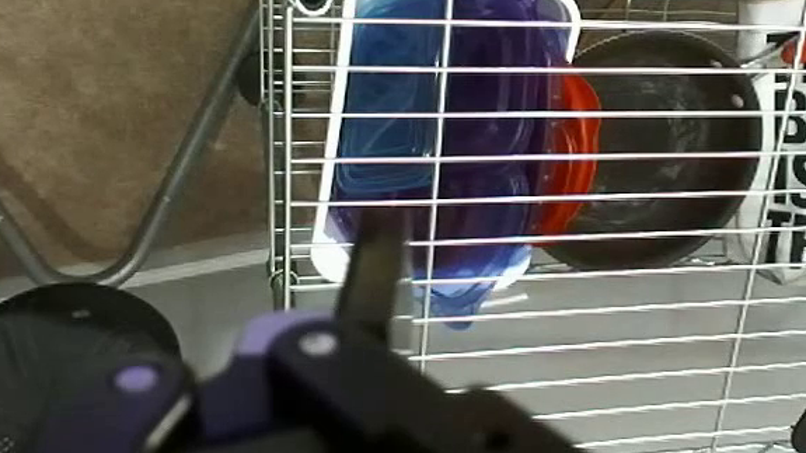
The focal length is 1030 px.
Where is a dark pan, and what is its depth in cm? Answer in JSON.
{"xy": [662, 91], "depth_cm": 88.2}
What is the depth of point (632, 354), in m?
1.26
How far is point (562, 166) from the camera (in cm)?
86.0
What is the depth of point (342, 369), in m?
0.11
